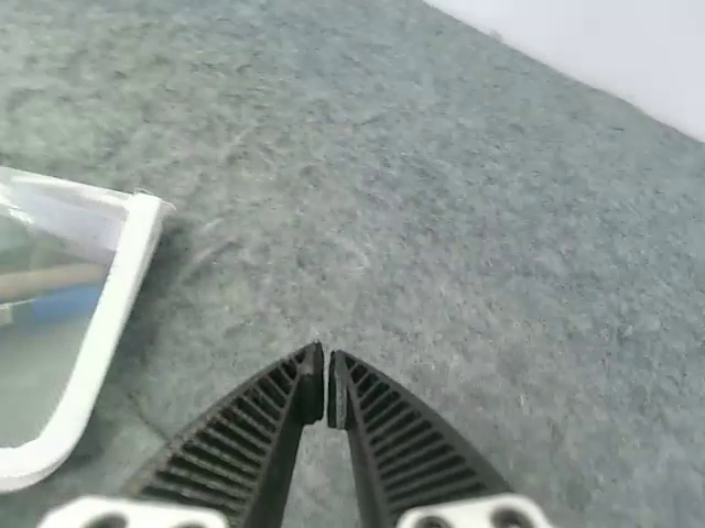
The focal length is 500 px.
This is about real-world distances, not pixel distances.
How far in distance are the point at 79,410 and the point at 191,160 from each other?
141 millimetres

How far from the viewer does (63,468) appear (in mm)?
188

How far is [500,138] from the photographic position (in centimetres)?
34.2

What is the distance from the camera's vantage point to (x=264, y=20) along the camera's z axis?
34.5 centimetres

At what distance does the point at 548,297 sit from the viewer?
28.0 cm

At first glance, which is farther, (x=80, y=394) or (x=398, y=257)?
(x=398, y=257)

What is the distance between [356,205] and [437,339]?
0.295 ft

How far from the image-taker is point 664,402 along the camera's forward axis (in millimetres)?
269

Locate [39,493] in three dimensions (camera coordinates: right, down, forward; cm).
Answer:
(-11.9, 8.4, 18.2)

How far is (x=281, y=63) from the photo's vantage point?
328 millimetres

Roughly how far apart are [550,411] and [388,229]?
126 millimetres

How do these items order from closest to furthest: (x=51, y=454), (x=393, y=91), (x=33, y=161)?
(x=51, y=454), (x=33, y=161), (x=393, y=91)

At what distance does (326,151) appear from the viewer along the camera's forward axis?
11.81 inches

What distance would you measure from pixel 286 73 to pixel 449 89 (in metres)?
0.115

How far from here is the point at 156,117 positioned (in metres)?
0.283

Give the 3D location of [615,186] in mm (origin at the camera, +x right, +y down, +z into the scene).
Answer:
(180, -56, 355)

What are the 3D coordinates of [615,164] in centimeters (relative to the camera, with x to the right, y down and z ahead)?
(18.6, -7.4, 36.8)

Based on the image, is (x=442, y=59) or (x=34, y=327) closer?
(x=34, y=327)

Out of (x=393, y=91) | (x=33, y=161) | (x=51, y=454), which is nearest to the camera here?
(x=51, y=454)

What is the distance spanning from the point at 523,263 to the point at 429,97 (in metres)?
0.136

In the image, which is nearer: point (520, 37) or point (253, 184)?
point (253, 184)

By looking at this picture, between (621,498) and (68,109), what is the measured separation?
1.122 feet

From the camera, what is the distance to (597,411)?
25.0cm
